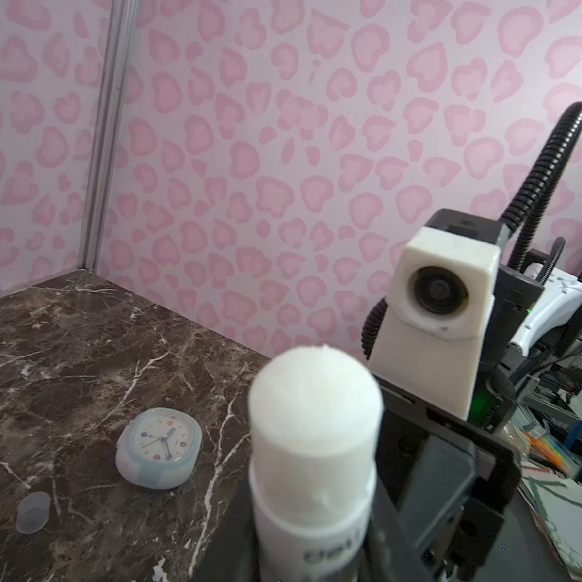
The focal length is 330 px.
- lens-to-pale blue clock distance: 423 millimeters
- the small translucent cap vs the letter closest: the small translucent cap
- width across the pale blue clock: 100 millimeters
